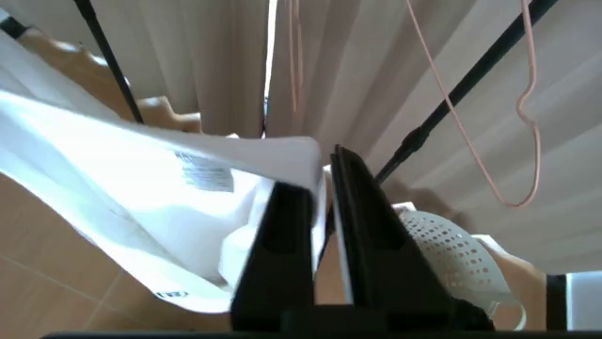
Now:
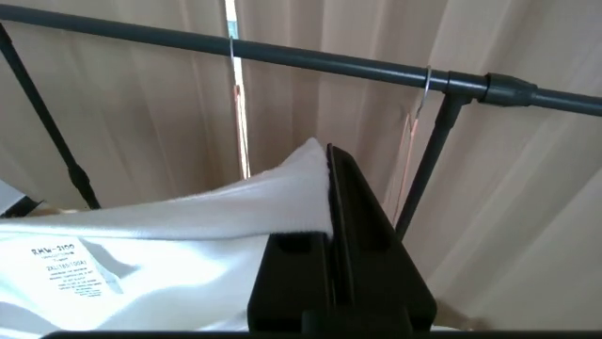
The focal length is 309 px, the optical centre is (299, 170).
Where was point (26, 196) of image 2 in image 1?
[11, 16]
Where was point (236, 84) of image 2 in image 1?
out of view
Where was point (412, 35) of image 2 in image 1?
out of view
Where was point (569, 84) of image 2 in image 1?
out of view
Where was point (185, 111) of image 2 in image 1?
out of view
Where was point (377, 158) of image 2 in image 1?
[429, 28]
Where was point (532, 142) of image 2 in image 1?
out of view
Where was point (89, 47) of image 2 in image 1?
out of view
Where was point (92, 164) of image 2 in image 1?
out of view
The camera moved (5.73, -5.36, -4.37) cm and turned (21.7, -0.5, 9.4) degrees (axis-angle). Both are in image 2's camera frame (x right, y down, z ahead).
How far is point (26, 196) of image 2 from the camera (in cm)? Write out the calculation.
Same point in image 1: (11, 16)
Lens distortion: small
Without the rotation = (11, 16) rotated by (-21.7, 0.5, -9.4) degrees = (28, 187)
Disparity in y = 187 - 196 = -9 px, too small to triangulate
Depth by eye ≈ 159.6 cm
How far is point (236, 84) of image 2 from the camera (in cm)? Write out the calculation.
Same point in image 1: out of view, so can't triangulate
Depth by eye ≈ 69.9 cm
